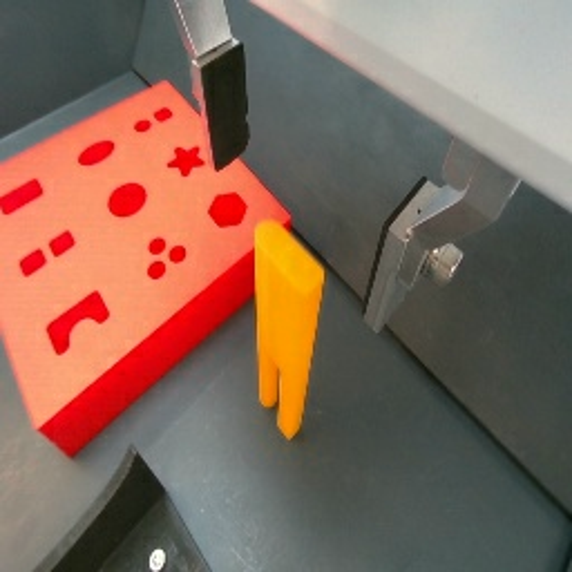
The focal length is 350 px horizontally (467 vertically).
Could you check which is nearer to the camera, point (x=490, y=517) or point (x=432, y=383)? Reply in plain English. Point (x=490, y=517) and point (x=432, y=383) differ in depth, and the closer of them is point (x=490, y=517).
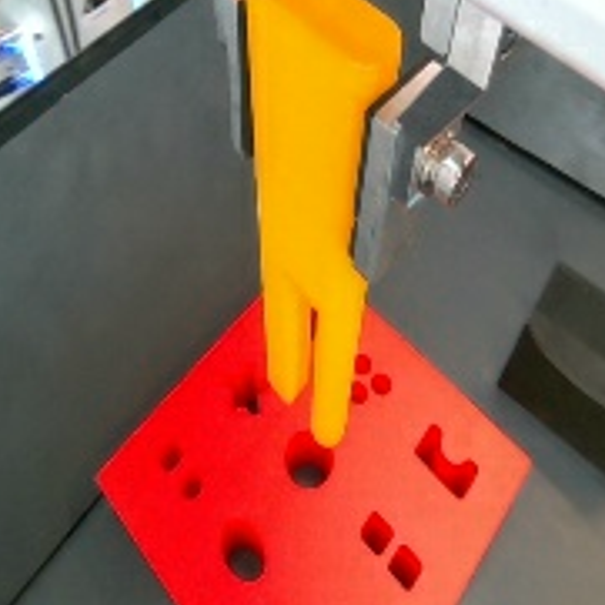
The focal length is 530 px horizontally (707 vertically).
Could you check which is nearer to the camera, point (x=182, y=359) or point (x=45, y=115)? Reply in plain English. Point (x=182, y=359) and point (x=45, y=115) differ in depth, and the closer of them is point (x=45, y=115).
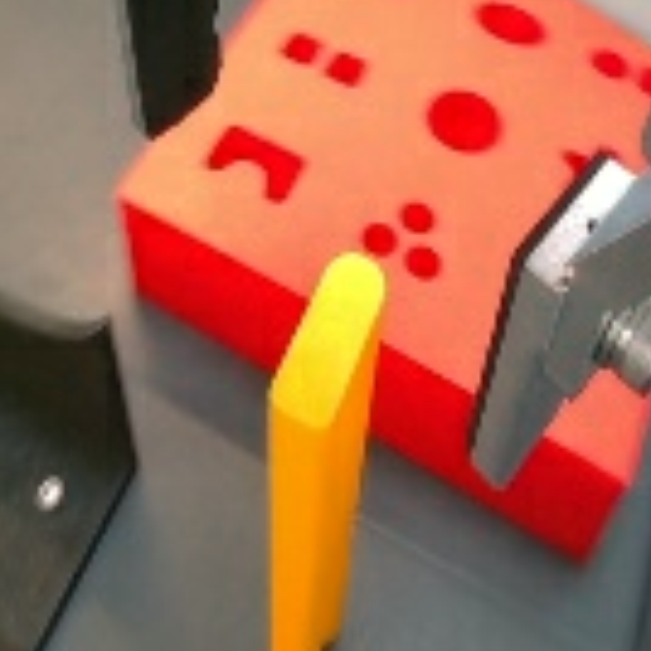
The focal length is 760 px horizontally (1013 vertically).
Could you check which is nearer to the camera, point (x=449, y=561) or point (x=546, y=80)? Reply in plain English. Point (x=449, y=561) and point (x=546, y=80) differ in depth, and the closer of them is point (x=449, y=561).
